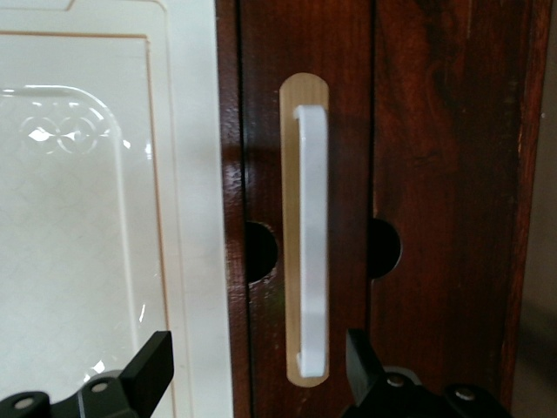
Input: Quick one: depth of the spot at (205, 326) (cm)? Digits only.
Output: 22.7
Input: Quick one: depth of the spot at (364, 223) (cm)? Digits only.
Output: 21.7
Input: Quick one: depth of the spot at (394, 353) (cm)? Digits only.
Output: 23.6
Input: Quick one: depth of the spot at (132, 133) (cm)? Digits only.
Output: 20.1
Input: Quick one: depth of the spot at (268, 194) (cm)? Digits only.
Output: 21.3
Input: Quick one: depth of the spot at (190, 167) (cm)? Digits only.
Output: 20.7
